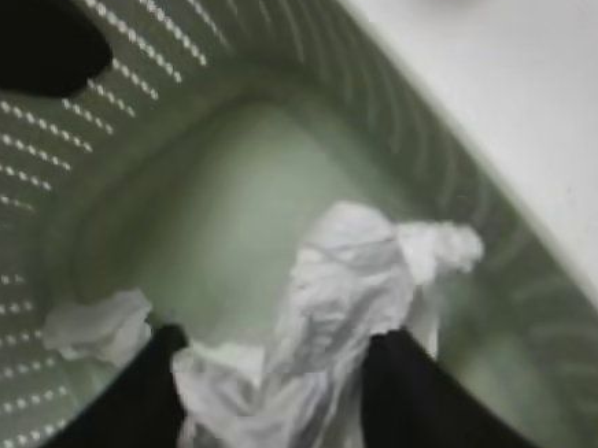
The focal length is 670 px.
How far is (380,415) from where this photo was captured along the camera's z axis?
107mm

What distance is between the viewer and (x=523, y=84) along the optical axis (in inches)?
10.15

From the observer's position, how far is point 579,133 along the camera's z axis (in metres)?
0.250

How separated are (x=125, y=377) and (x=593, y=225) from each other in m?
0.191

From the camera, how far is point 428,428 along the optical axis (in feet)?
0.276

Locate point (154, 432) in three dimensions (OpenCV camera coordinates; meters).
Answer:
(-0.020, 0.029, 0.094)

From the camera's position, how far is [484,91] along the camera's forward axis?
258mm

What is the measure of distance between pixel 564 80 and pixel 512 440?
206 mm

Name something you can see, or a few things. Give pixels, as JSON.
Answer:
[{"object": "crumpled white wad", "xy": [281, 400]}, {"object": "basket", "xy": [185, 140]}]

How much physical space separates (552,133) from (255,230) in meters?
0.115

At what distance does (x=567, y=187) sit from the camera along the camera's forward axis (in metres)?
0.243

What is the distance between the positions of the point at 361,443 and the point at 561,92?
0.181m

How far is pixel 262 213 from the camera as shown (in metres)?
0.261

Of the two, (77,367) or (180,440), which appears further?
(77,367)

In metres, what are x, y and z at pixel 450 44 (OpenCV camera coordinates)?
(0.059, -0.070, 0.266)

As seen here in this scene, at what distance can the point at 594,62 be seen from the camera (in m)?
0.258
